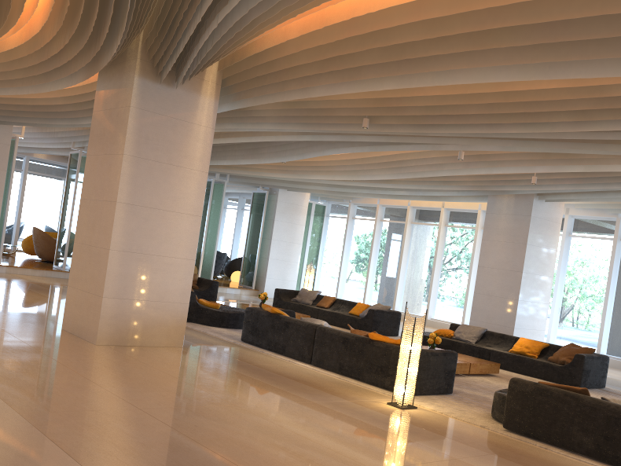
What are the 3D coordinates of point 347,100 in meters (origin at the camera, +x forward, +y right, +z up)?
(10.17, 0.55, 1.91)

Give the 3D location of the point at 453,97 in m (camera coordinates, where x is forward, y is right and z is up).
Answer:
(8.97, 1.84, 1.75)

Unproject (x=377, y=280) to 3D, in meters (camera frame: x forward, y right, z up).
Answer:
(22.28, 2.16, -1.52)

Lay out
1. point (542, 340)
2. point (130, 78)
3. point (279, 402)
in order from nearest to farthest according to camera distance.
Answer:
1. point (279, 402)
2. point (130, 78)
3. point (542, 340)

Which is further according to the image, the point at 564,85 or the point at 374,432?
the point at 564,85

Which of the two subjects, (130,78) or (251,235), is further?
(251,235)

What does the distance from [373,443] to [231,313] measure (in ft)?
23.2

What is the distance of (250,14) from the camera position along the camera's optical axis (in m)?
6.83

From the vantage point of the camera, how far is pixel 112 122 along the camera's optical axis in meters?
9.70

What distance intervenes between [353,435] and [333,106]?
554cm

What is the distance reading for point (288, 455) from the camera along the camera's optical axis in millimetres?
5359

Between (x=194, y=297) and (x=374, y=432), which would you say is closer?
(x=374, y=432)

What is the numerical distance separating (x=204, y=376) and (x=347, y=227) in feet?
51.5

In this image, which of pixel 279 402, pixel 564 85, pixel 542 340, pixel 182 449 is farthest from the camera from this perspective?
pixel 542 340

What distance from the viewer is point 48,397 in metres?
6.22

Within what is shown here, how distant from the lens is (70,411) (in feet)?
19.2

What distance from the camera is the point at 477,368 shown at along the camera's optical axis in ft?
36.0

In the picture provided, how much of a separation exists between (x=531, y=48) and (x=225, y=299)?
14258mm

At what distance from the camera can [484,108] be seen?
8815 mm

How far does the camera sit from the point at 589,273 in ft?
54.2

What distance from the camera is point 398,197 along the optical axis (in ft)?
64.6

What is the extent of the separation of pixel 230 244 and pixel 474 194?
49.8 feet

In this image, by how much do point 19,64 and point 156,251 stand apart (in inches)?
161
